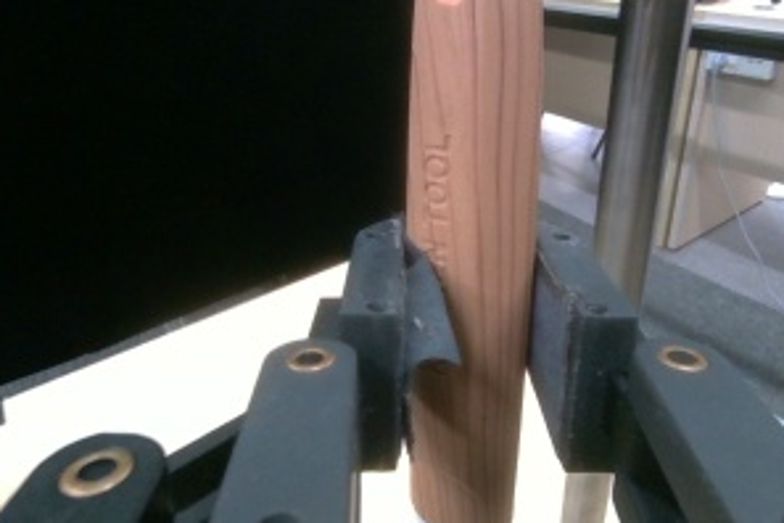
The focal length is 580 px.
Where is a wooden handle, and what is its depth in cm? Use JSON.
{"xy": [476, 14], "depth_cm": 7.8}
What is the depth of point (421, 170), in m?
0.088
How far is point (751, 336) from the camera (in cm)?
149.9
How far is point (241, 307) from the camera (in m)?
0.651
